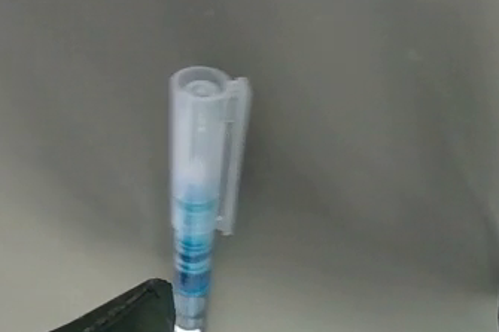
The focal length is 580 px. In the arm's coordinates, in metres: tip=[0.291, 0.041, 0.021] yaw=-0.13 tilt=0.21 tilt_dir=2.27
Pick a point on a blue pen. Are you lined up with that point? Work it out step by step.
Blue pen: pixel (207, 99)
Spot straight below the gripper: (338, 269)
Error right in the image ≈ -0.024 m
Error up in the image ≈ 0.054 m
Image right, in the arm's axes = (cos(yaw), sin(yaw)) = (cos(-0.13), sin(-0.13)) = (0.992, -0.130)
Image up, in the arm's axes = (-sin(yaw), cos(yaw)) = (0.130, 0.992)
Move = error right · image right + error up · image up = -0.024 · (0.992, -0.130) + 0.054 · (0.130, 0.992) = (-0.017, 0.057) m
Goal = tip + move = (0.291, 0.041) + (-0.017, 0.057) = (0.274, 0.098) m
Distance to move = √((-0.017)² + 0.057²) = 0.059 m
Lined up (within 0.02 m)? 0.059 ≥ 0.02, so no
